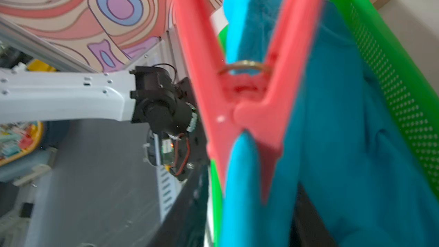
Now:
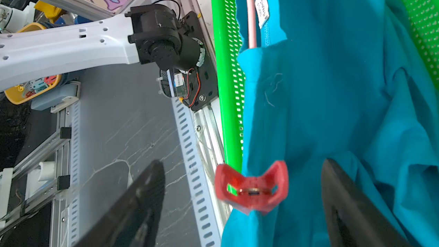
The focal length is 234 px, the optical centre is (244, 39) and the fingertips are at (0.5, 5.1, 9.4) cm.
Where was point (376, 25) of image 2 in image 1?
[355, 91]
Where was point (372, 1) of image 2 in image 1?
[350, 70]
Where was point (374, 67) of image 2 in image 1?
[357, 130]
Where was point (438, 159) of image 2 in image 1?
[427, 224]
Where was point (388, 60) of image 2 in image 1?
[369, 122]
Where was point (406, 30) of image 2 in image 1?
[380, 99]
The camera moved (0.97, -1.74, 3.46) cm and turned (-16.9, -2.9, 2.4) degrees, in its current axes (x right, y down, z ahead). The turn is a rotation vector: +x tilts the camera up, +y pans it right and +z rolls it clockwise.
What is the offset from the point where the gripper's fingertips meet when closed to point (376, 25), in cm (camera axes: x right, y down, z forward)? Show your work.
In image 1: (355, 91)
Lens distortion: small
With the camera's turn undone = (355, 91) rotated by (16.9, 2.9, -2.4) degrees = (368, 17)
Parallax in x = 368 - 376 = -8 px, too small to triangulate
Estimated depth ≈ 25.9 cm
Right of the camera ≈ 14.7 cm
Down from the camera ≈ -1.4 cm
From the fingertips = (right, down, depth) - fingertips = (14.7, -1.4, 25.9) - (0.5, 5.1, 9.4) = (14.2, -6.5, 16.5) cm
Is that point where the fingertips would close? no
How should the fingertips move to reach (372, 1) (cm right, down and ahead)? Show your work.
In image 1: (350, 70)
Lens distortion: small
With the camera's turn undone = (350, 70) rotated by (16.9, 2.9, -2.4) degrees = (365, -5)
Parallax in x = 365 - 372 = -7 px, too small to triangulate
Estimated depth ≈ 27.1 cm
Right of the camera ≈ 15.0 cm
Down from the camera ≈ -4.1 cm
From the fingertips = (right, down, depth) - fingertips = (15.0, -4.1, 27.1) - (0.5, 5.1, 9.4) = (14.5, -9.2, 17.7) cm
Is that point where the fingertips would close? no
